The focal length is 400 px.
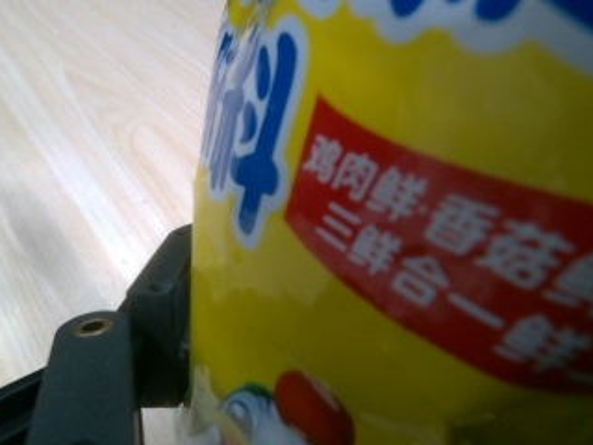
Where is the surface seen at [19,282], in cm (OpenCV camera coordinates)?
(-12.1, 2.6, 16.9)

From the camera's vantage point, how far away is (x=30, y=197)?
0.673 ft

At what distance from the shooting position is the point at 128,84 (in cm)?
31.0

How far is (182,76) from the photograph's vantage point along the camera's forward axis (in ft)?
1.12

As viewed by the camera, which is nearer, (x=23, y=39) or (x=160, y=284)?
(x=160, y=284)

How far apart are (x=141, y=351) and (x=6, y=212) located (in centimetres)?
16.5

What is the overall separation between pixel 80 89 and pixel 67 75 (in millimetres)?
23

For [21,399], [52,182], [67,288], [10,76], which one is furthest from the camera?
[10,76]

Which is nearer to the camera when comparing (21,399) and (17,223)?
(21,399)

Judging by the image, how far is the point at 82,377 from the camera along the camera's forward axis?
0.205 ft

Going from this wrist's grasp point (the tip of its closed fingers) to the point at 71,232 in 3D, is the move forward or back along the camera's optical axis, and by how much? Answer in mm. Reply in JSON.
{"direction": "forward", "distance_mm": 84}

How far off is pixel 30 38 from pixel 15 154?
0.531 feet

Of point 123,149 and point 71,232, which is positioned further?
point 123,149

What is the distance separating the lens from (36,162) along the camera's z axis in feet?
0.74

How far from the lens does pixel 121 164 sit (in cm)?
24.3

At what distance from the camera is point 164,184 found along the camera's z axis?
0.787 ft

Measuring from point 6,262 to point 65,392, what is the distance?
0.15m

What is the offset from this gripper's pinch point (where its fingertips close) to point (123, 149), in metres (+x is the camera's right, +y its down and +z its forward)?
(-0.115, -0.056, 0.141)

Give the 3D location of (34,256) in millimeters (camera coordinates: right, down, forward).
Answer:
(-122, 16, 181)

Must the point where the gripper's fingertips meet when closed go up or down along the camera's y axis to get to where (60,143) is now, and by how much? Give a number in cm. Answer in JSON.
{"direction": "up", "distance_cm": 5.7}

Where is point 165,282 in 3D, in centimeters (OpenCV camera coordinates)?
(-2.7, 1.3, 8.3)

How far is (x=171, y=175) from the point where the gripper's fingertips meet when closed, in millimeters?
163

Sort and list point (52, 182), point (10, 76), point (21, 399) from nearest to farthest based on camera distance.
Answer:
1. point (21, 399)
2. point (52, 182)
3. point (10, 76)

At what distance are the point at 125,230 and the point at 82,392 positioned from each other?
6.25 inches

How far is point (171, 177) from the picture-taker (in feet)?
0.81

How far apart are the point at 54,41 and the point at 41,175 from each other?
177 millimetres

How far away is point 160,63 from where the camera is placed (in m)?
0.35
